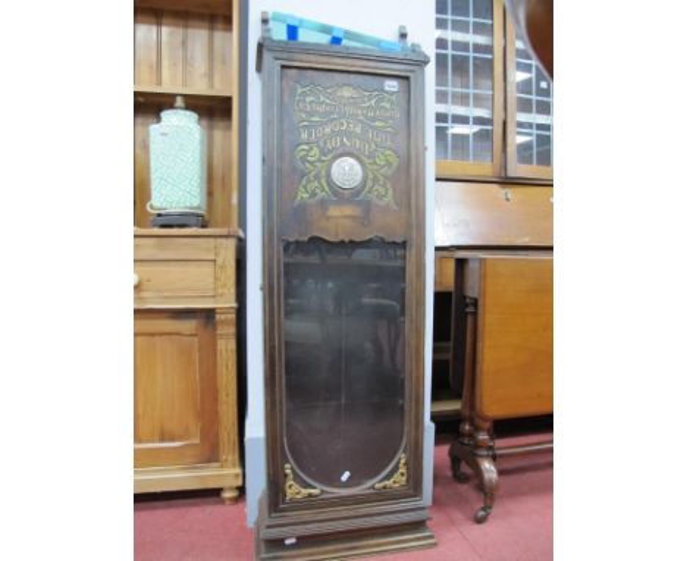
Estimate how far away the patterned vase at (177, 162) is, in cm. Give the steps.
Endpoints: (177, 96), (177, 212)
Physical size ~ 39.4 cm
Apparent size = 212 - 96 = 116 px
Focal length ~ 460 px
Distance = focal length * physical size / apparent size = 460 * 39.4 / 116 = 156.2 cm
